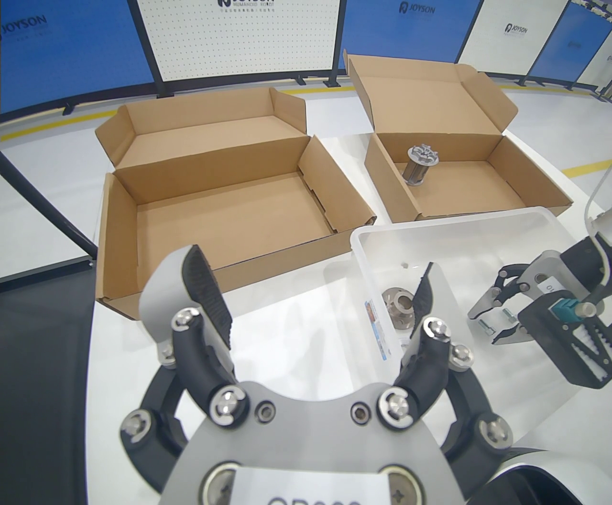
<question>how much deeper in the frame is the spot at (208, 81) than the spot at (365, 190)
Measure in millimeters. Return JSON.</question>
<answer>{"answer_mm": 1217}</answer>
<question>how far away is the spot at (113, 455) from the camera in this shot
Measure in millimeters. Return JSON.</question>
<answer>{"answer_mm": 210}</answer>
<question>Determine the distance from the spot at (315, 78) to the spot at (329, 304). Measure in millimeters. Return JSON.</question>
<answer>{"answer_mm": 2253}</answer>
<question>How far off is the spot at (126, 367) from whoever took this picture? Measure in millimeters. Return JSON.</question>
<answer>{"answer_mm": 254}</answer>
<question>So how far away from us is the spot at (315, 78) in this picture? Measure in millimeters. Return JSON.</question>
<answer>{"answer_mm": 1917}</answer>
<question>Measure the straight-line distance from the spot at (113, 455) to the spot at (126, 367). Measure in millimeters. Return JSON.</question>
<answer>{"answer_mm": 86}</answer>
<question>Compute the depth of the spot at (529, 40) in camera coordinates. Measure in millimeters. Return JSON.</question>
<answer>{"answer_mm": 2058}</answer>
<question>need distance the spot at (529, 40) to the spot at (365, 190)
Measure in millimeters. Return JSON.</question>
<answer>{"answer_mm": 3543}</answer>
